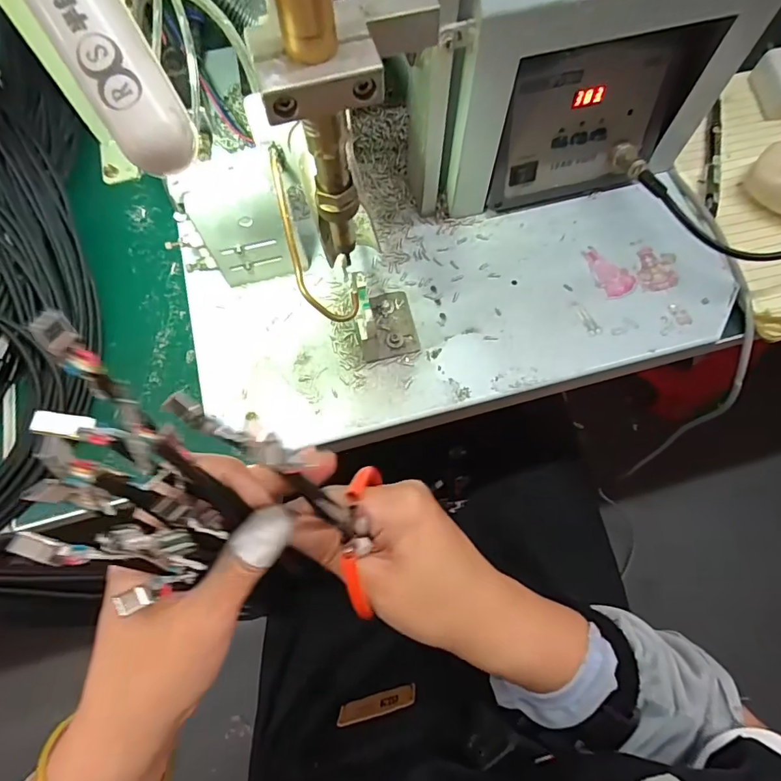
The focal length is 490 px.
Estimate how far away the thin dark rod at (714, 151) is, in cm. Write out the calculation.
Endpoints: (717, 100), (715, 217)
Physical span: about 9.7 cm
Span in the image = sqrt((717 - 715)^2 + (217 - 100)^2) = 117 px
Distance from the camera = focal length * physical span / span in the image = 490 * 9.7 / 117 = 40.6 cm
